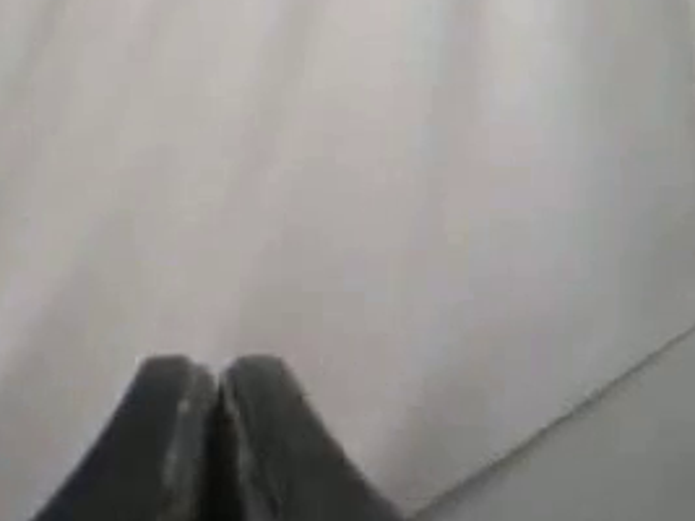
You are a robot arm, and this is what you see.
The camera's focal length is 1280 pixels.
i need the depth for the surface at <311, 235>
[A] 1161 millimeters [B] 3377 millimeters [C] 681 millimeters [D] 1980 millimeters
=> [A]
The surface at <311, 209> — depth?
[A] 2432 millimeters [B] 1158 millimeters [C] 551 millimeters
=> [B]
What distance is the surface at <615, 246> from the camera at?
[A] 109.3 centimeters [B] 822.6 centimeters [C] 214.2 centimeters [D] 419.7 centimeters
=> [A]
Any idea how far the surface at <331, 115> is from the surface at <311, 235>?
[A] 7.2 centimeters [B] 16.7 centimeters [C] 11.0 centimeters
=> [C]
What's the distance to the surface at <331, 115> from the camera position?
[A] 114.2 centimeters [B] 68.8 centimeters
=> [A]
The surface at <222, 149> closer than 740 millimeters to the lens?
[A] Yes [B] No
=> [B]
